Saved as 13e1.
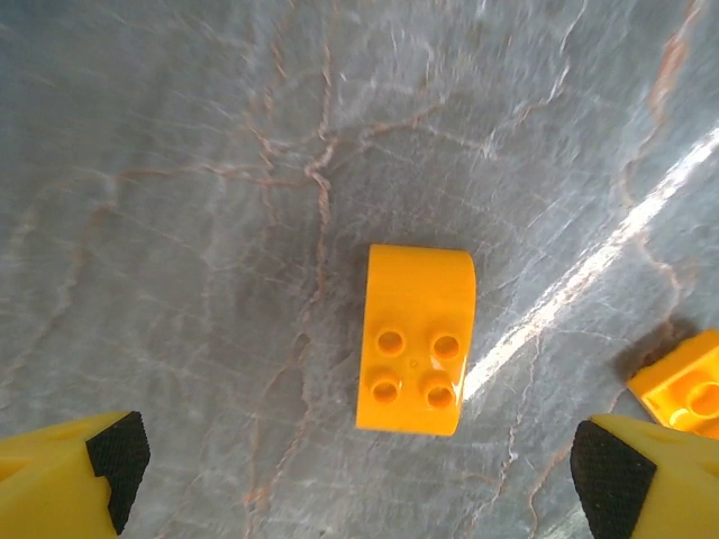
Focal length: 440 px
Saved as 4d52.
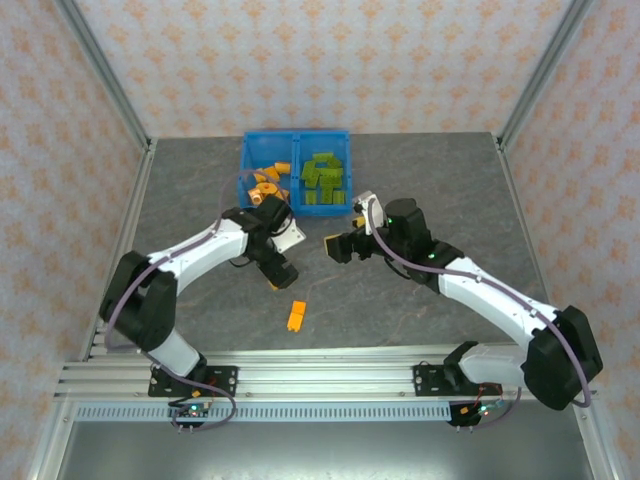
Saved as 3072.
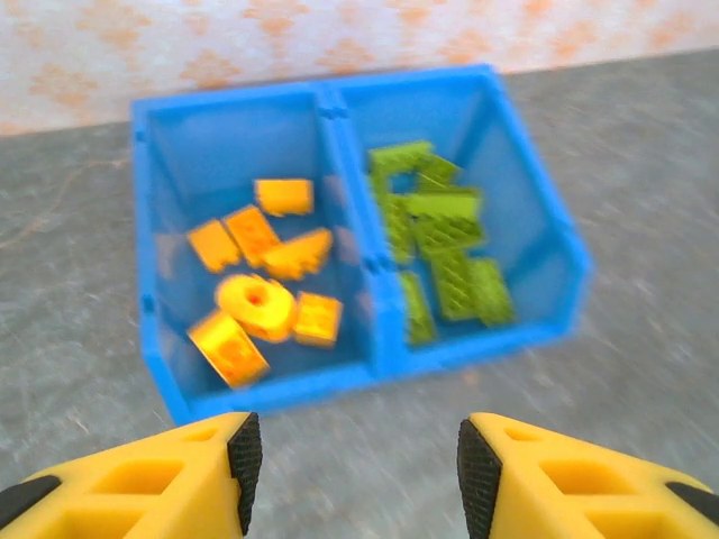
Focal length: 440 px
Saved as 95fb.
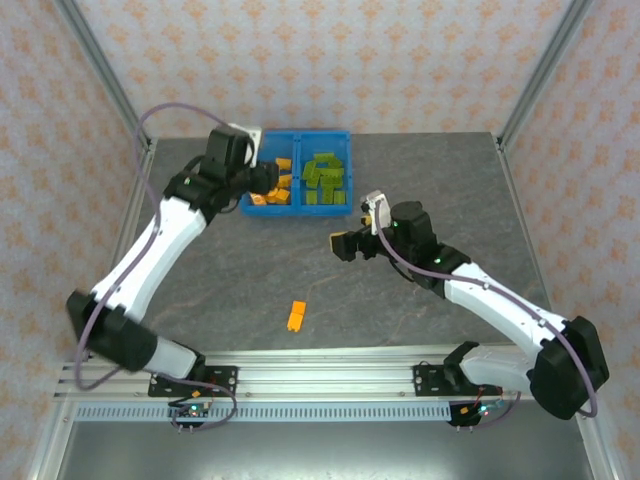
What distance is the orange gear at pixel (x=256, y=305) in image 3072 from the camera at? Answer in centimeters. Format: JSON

{"value_cm": 35.5}

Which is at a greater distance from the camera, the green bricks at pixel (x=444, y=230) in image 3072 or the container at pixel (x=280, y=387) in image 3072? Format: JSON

{"value": "green bricks"}

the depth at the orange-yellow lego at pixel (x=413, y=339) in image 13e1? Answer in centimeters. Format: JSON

{"value_cm": 13.0}

